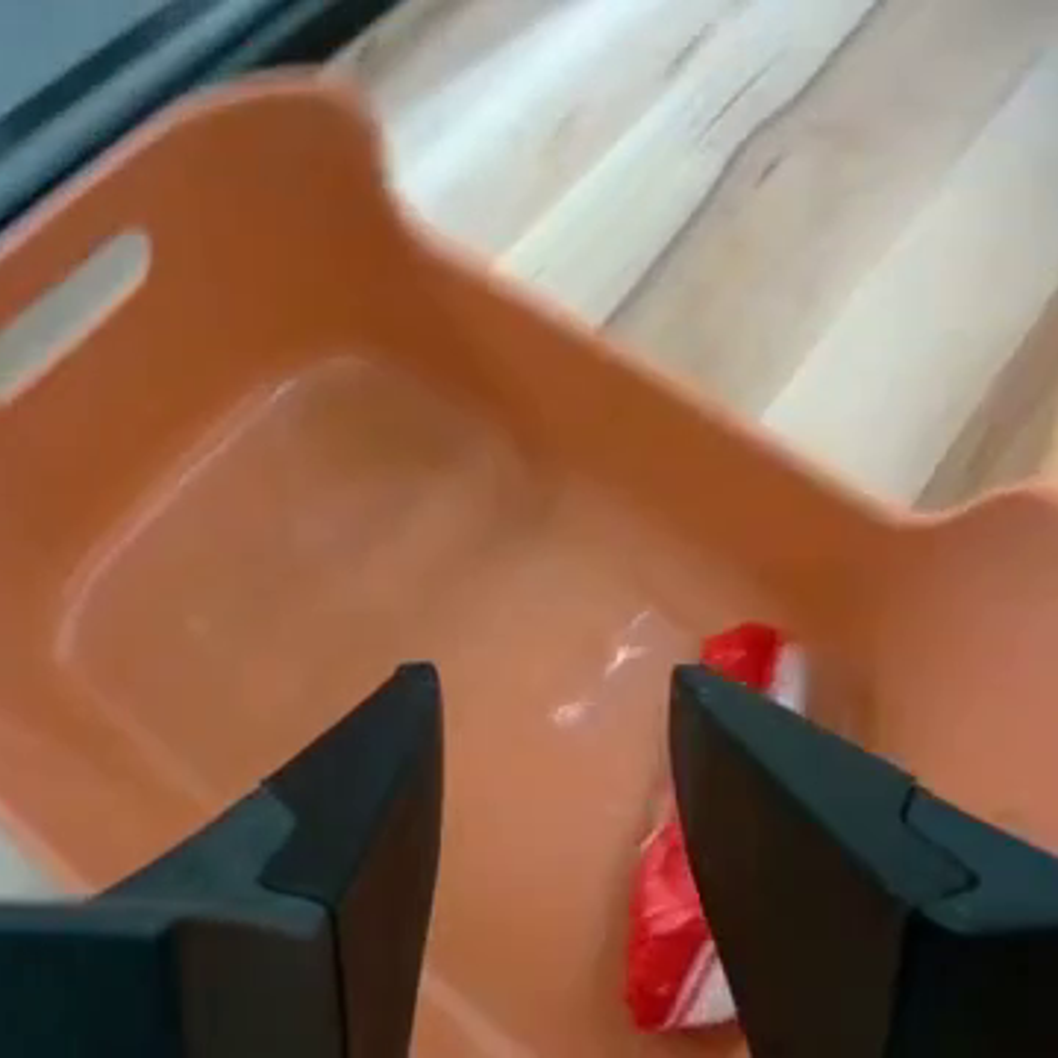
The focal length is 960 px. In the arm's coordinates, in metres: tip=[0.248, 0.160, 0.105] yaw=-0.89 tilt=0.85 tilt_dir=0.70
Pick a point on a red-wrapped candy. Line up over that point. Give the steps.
Red-wrapped candy: pixel (659, 936)
Spot straight below the gripper: (533, 864)
Offset right in the image ~ 0.024 m
Offset up in the image ~ -0.015 m
Image right, in the arm's axes = (cos(yaw), sin(yaw)) = (cos(-0.89), sin(-0.89)) = (0.629, -0.777)
Image up, in the arm's axes = (-sin(yaw), cos(yaw)) = (0.777, 0.629)
Move = offset right * image right + offset up * image up = 0.024 * (0.629, -0.777) + (-0.015) * (0.777, 0.629) = (0.003, -0.028) m
New position = tip + move = (0.248, 0.160) + (0.003, -0.028) = (0.251, 0.132) m
Length of the move = sqrt(0.003**2 + (-0.028)**2) = 0.028 m
Lined up already (within 0.02 m)? 0.028 >= 0.02, so no
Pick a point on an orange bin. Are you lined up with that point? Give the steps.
Orange bin: pixel (113, 501)
Spot straight below the gripper: (533, 864)
Offset right in the image ~ -0.100 m
Offset up in the image ~ 0.082 m
Image right, in the arm's axes = (cos(yaw), sin(yaw)) = (cos(-0.89), sin(-0.89)) = (0.629, -0.777)
Image up, in the arm's axes = (-sin(yaw), cos(yaw)) = (0.777, 0.629)
Move = offset right * image right + offset up * image up = -0.100 * (0.629, -0.777) + 0.082 * (0.777, 0.629) = (0.001, 0.129) m
New position = tip + move = (0.248, 0.160) + (0.001, 0.129) = (0.249, 0.289) m
Length of the move = sqrt(0.001**2 + 0.129**2) = 0.129 m
Lined up (within 0.02 m)? 0.129 >= 0.02, so no
